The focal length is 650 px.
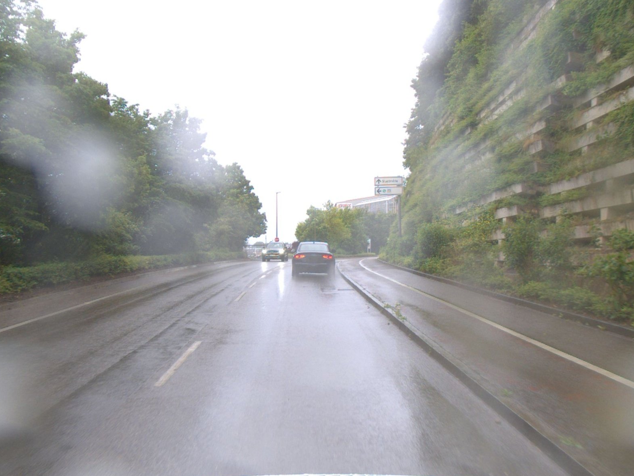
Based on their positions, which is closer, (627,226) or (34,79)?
(627,226)

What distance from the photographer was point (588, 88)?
16.8 m

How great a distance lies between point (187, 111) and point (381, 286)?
2387 cm

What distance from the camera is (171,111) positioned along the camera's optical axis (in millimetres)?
38148

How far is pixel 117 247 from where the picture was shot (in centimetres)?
2743

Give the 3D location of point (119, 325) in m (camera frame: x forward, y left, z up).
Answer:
(11.41, 3.48, -1.46)

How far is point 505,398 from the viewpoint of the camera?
5875 mm

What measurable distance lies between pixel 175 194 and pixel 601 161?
24.2 meters

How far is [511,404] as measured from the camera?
575 cm

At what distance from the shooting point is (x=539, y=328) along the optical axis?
10.0 m

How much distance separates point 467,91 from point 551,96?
12708 millimetres

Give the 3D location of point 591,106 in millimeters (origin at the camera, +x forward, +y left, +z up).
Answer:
(17291, -7280, 3333)

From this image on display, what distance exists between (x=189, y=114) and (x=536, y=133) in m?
25.4

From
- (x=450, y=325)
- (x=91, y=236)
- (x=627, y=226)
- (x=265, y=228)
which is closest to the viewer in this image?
(x=450, y=325)

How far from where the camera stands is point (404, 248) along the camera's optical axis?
32.7m

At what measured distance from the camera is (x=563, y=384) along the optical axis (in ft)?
20.8

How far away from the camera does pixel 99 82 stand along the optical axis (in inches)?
825

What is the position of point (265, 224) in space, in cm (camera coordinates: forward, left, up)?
(6484, 519, 132)

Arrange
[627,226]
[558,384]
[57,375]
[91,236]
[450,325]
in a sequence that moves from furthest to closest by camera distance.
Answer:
[91,236] > [627,226] > [450,325] > [57,375] > [558,384]

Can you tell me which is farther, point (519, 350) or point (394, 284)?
point (394, 284)

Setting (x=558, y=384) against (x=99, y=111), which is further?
(x=99, y=111)

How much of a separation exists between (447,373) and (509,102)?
58.1 ft

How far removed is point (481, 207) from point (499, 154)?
1785 millimetres
